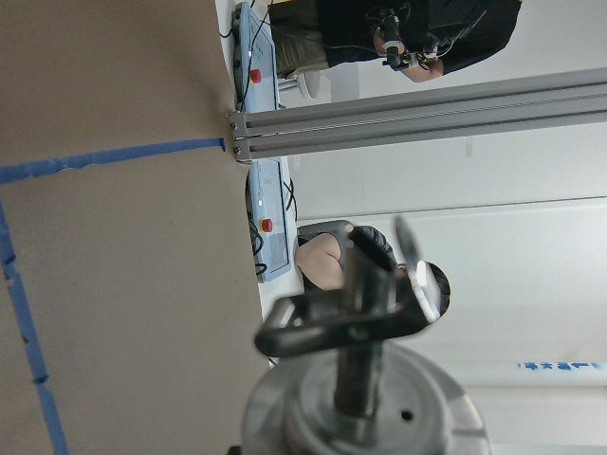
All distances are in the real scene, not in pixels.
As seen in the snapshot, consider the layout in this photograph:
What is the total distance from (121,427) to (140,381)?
3.8 centimetres

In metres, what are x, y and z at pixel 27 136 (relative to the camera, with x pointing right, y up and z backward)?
(-0.172, 0.055, -0.271)

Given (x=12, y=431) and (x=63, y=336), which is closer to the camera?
(x=12, y=431)

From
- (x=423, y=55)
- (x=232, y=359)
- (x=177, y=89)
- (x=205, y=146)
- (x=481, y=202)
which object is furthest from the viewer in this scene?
(x=481, y=202)

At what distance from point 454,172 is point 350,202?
0.591 meters

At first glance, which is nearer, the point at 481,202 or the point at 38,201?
the point at 38,201

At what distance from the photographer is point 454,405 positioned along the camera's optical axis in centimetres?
19.9

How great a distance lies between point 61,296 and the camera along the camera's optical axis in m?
0.290

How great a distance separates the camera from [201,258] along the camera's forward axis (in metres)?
0.492

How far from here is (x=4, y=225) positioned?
0.824 ft

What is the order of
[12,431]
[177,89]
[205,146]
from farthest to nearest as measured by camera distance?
[205,146], [177,89], [12,431]

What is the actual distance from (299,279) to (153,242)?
967 millimetres

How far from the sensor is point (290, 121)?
0.571m

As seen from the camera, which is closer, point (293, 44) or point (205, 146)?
point (205, 146)

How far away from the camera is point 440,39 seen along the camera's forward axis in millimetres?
1144

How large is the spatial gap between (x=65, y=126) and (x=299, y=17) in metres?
1.329

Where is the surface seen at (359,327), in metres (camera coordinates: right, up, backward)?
(0.024, -0.045, -0.194)

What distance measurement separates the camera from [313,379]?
20.8 cm

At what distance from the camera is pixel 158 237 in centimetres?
41.0

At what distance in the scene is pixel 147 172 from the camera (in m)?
0.398

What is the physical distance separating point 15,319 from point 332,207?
7.650ft

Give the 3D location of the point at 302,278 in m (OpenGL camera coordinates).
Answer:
(-0.008, -0.163, -1.373)

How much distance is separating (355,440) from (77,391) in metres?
0.209
